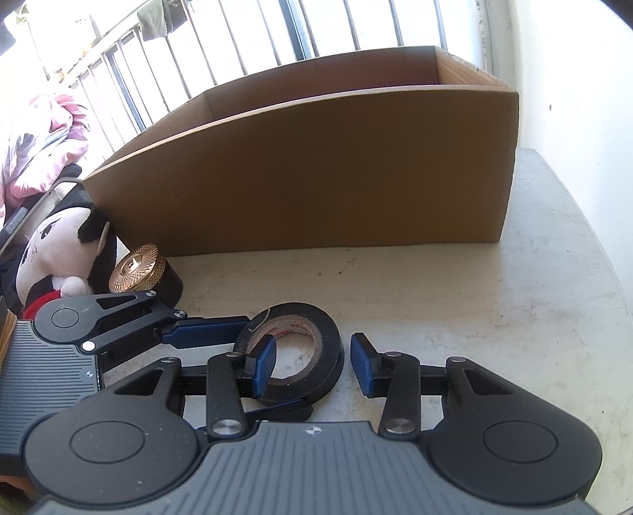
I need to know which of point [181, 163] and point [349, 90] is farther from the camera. Point [349, 90]
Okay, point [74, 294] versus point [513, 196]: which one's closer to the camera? Point [74, 294]
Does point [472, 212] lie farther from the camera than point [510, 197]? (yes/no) No
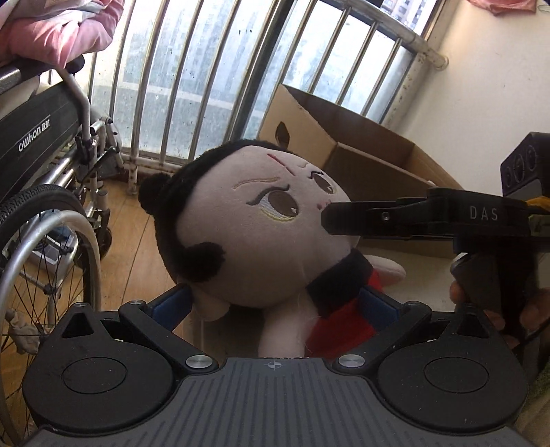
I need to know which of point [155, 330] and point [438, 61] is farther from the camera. Point [438, 61]
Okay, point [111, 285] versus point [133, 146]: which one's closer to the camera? Point [111, 285]
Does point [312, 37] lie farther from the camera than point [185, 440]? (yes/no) Yes
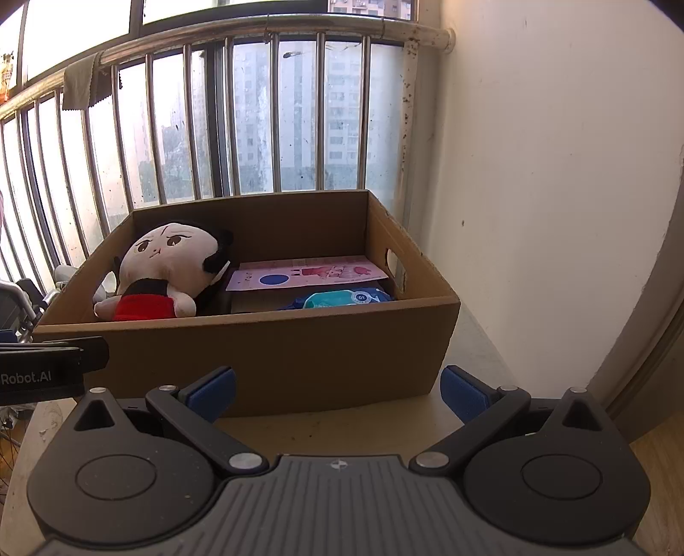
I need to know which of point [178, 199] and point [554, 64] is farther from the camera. Point [178, 199]
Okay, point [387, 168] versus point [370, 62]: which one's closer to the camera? Point [370, 62]
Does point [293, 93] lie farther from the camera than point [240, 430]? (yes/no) Yes
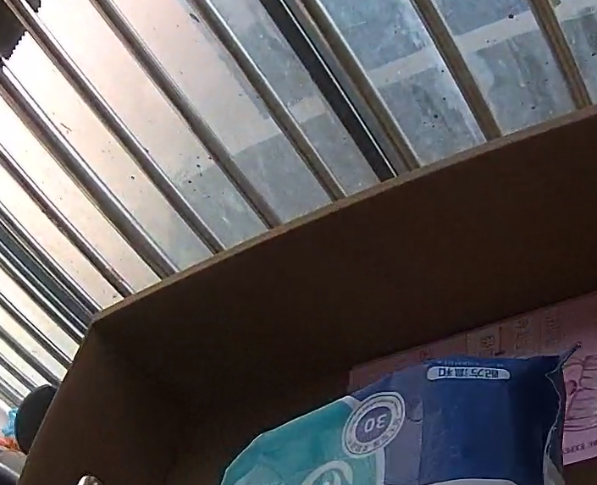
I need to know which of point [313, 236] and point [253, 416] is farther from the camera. Point [253, 416]
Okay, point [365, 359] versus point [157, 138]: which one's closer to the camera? Point [365, 359]
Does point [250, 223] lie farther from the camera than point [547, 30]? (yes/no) Yes
